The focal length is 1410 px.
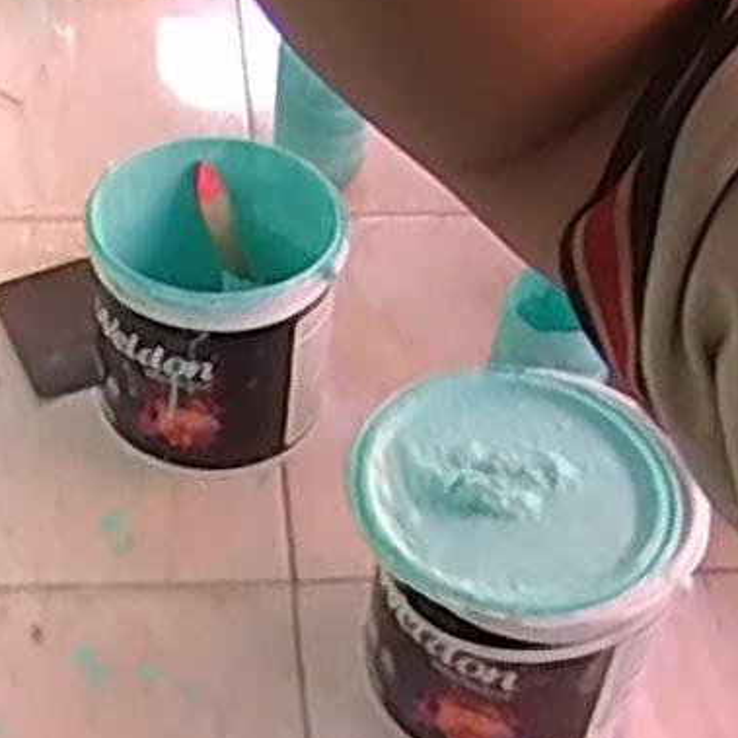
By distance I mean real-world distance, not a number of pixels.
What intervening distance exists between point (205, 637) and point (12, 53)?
0.640 m

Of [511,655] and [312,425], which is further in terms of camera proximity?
[312,425]

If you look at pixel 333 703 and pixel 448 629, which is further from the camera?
pixel 333 703

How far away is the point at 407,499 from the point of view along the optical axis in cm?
76.4

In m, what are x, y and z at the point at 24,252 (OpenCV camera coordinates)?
(-0.277, -0.093, 1.113)

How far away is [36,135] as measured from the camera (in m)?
1.295

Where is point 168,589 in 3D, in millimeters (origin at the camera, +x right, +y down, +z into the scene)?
(-130, 143, 916)

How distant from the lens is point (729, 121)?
0.813 ft

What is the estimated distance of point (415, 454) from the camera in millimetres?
785

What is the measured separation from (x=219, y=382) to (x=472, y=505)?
22.4 centimetres

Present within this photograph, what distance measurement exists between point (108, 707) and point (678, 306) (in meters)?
0.675

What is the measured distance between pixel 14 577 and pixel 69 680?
8.7 cm

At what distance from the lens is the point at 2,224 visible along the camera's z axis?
1145 mm

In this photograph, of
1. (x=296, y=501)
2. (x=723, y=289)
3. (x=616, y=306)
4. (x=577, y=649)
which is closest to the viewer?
(x=723, y=289)

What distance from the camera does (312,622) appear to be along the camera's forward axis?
906 mm

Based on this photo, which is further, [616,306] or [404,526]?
[404,526]

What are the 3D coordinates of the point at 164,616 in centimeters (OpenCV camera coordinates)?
(-13.1, 15.8, 90.4)

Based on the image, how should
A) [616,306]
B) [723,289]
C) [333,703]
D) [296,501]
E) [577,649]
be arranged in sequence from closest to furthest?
[723,289] → [616,306] → [577,649] → [333,703] → [296,501]

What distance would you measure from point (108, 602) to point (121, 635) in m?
0.026

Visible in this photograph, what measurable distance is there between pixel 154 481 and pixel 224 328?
5.52 inches

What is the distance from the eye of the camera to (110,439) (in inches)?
38.67

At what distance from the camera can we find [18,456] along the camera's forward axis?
978mm

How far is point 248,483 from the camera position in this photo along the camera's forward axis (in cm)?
97.8
